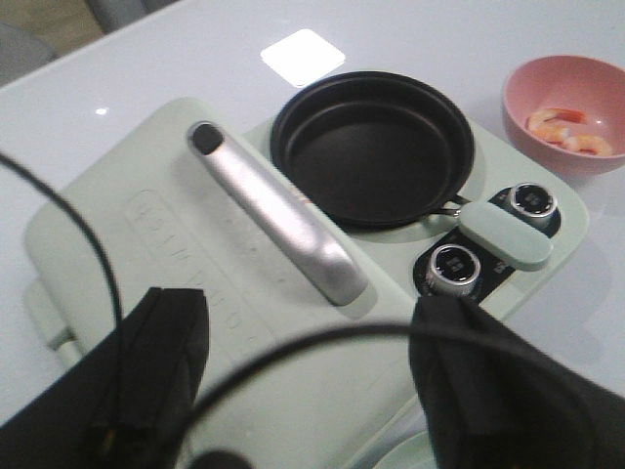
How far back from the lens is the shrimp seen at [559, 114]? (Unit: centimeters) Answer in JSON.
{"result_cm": 48.6}
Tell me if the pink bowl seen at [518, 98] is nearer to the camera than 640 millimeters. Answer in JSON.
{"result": true}
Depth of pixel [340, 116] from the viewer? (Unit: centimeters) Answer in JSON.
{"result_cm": 44.1}
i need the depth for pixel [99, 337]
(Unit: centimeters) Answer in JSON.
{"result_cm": 29.0}
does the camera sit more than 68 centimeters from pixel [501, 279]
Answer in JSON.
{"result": false}
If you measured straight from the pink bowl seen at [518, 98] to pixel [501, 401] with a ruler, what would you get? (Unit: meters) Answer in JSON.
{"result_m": 0.449}
